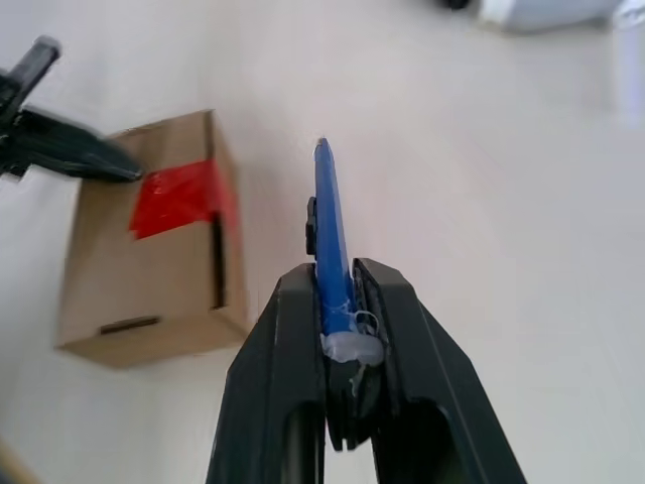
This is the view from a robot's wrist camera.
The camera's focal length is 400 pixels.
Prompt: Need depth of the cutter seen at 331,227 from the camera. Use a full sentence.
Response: Relative to the camera, the cutter seen at 331,227 sits at a depth of 9.7 centimetres.

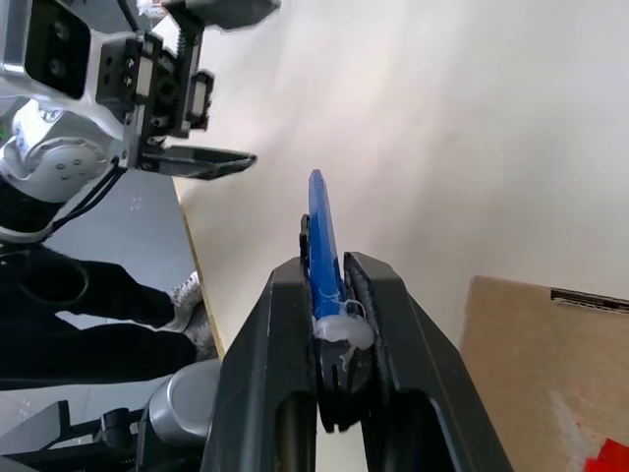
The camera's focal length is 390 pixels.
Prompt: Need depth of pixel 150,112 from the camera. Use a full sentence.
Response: Relative to the camera, pixel 150,112 sits at a depth of 21.4 centimetres.

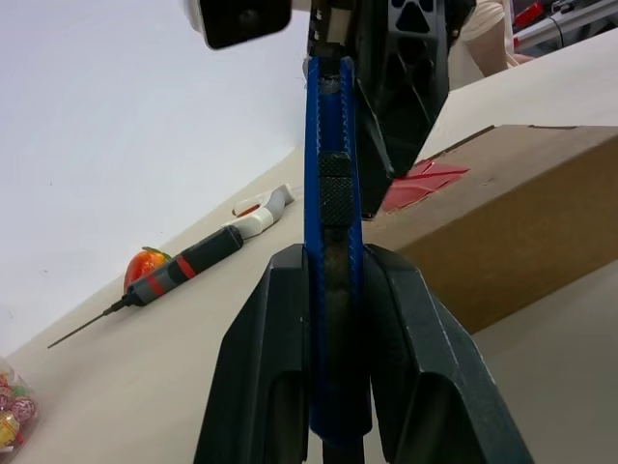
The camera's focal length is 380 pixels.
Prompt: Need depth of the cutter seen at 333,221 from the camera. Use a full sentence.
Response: Relative to the camera, the cutter seen at 333,221 sits at a depth of 8.7 centimetres.

